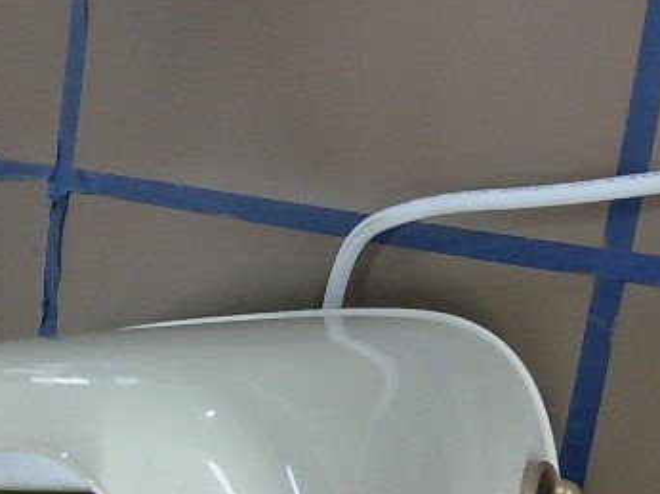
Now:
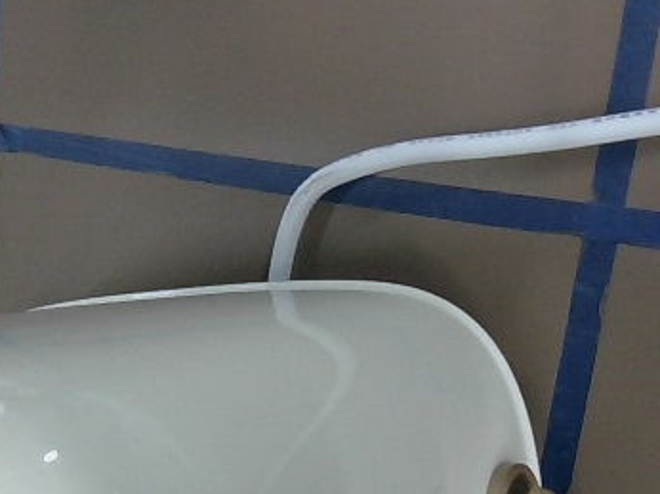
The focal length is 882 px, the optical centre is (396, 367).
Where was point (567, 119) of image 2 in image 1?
[584, 178]
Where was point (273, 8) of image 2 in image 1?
[333, 79]
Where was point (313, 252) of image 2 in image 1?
[362, 285]
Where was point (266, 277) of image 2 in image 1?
[320, 305]
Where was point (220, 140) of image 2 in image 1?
[280, 188]
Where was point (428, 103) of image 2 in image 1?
[465, 162]
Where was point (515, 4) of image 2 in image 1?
[542, 84]
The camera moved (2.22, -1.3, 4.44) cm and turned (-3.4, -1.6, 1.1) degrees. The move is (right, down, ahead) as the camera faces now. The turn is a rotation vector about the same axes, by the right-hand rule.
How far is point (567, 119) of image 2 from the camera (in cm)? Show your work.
Same point in image 1: (584, 178)
Lens distortion: small
With the camera's turn undone = (584, 178) rotated by (3.4, 1.6, -1.1) degrees = (609, 117)
Disparity in x = 609 - 567 = 42 px
Pixels from centre = 609 - 396 = 213 px
Depth = (focal length * move right - pixels from centre * move ahead) / disparity = (882 * 2.22 - 213 * 4.44) / 42 = (1958.04 - 945.72) / 42 = 1012.32 / 42 = 24.1 cm
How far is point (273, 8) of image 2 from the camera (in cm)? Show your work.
Same point in image 1: (333, 79)
Lens distortion: small
With the camera's turn undone = (333, 79) rotated by (3.4, 1.6, -1.1) degrees = (350, 21)
Disparity in x = 350 - 273 = 77 px
Pixels from centre = 350 - 396 = -46 px
Depth = (focal length * move right - pixels from centre * move ahead) / disparity = (882 * 2.22 - (-46) * 4.44) / 77 = (1958.04 - (-204.24)) / 77 = 2162.28 / 77 = 28.1 cm
